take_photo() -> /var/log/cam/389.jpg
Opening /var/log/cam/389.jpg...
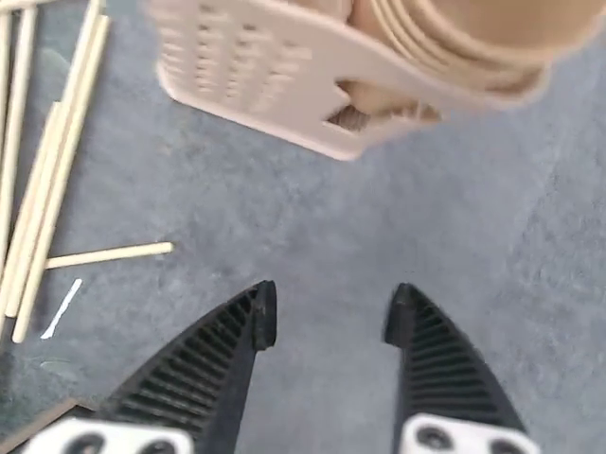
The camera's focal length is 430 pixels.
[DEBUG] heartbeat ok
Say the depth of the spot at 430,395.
86 millimeters

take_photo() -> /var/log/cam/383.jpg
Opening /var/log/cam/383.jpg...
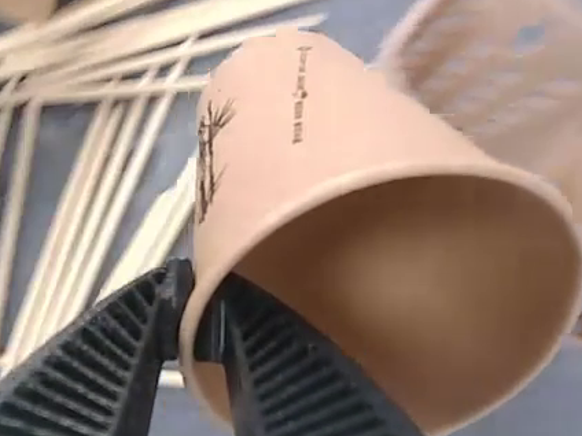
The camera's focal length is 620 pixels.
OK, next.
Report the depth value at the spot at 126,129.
322 millimeters

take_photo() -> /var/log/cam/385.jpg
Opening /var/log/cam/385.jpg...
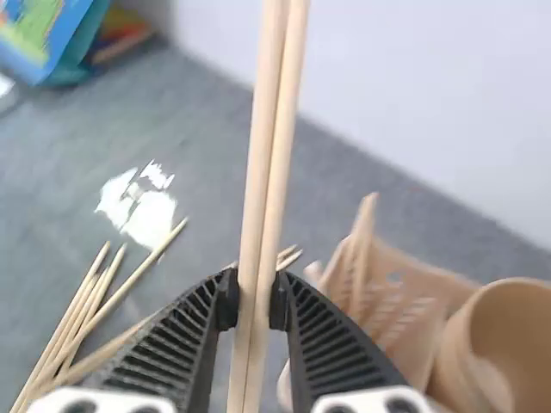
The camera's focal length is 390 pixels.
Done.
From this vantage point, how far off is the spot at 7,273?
357 millimeters

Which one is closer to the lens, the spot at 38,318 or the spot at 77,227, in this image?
the spot at 38,318

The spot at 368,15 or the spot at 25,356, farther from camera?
the spot at 368,15

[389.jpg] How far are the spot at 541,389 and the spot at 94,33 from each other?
414 millimeters

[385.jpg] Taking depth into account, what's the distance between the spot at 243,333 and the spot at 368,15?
400 millimeters

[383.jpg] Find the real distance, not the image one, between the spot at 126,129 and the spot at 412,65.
150 millimeters

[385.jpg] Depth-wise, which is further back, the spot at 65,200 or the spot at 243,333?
the spot at 65,200

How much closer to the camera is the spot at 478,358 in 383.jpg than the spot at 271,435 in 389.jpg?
134 millimeters

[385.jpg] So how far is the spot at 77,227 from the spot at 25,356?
125 millimeters

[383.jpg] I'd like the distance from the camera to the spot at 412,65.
280 millimeters

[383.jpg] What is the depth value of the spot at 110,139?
320 millimeters

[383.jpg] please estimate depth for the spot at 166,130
333 millimeters

